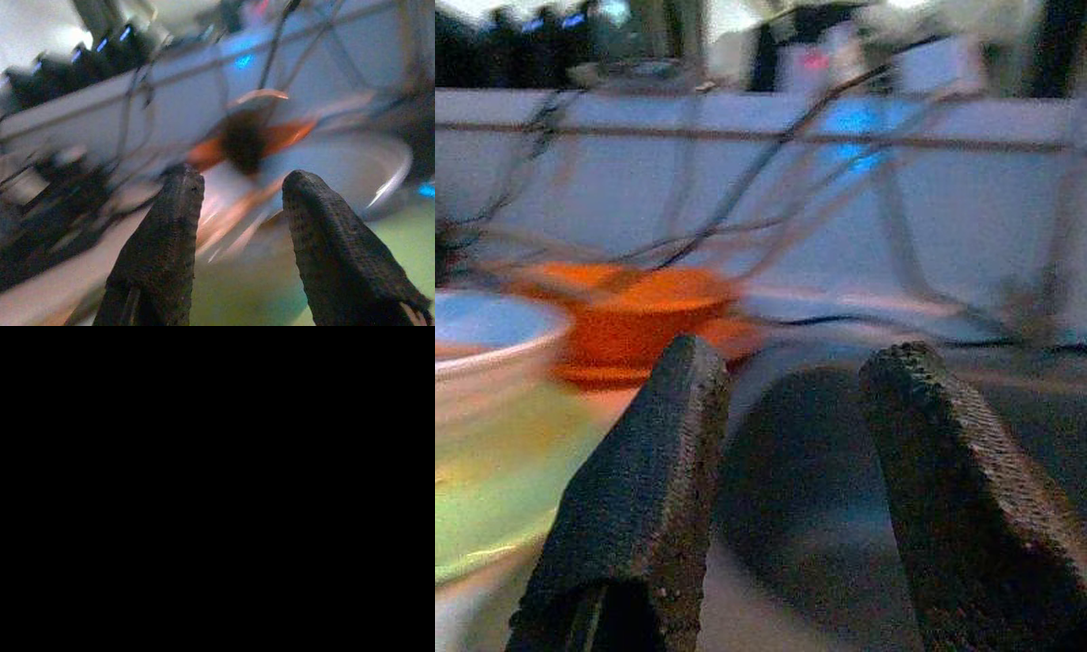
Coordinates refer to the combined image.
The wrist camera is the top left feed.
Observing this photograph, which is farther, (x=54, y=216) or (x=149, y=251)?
(x=54, y=216)

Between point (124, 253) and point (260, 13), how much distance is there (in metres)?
0.609

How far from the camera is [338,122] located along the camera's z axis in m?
0.560

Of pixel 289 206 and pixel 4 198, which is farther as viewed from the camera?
pixel 4 198

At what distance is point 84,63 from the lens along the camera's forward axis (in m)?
0.617

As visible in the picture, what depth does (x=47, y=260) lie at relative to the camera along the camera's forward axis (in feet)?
1.118

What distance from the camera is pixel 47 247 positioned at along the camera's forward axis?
344mm

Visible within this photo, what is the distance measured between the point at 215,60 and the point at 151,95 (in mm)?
150

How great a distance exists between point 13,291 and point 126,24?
525 mm

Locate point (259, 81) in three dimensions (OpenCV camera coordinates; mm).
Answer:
(81, -163, 545)

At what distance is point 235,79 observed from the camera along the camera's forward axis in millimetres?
546

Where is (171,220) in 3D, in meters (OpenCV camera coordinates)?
(-0.012, 0.014, 0.069)

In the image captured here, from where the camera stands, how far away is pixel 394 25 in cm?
51.4

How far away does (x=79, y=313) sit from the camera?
0.237 m

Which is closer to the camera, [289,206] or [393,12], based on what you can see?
[289,206]

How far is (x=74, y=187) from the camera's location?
20.27 inches

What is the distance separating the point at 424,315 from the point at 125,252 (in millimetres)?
64
